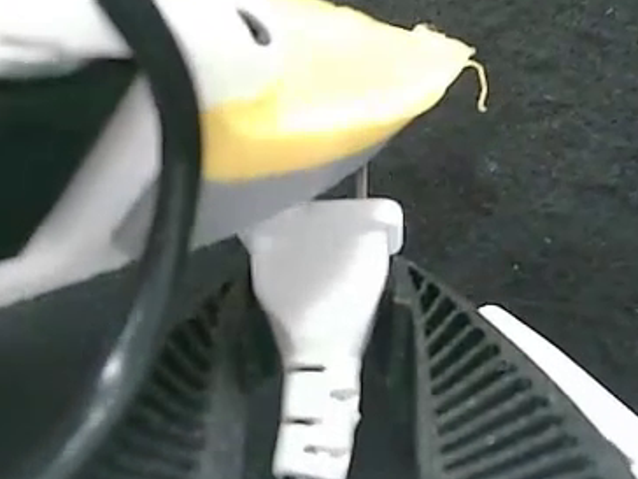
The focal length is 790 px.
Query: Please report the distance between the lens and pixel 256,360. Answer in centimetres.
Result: 11.6 centimetres
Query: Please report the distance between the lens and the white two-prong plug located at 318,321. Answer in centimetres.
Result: 11.5 centimetres
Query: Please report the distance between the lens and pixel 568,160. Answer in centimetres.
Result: 19.6 centimetres
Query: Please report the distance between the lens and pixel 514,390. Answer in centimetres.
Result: 9.7 centimetres
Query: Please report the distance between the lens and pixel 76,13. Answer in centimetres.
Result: 6.7 centimetres
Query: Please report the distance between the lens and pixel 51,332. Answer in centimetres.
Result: 19.2 centimetres
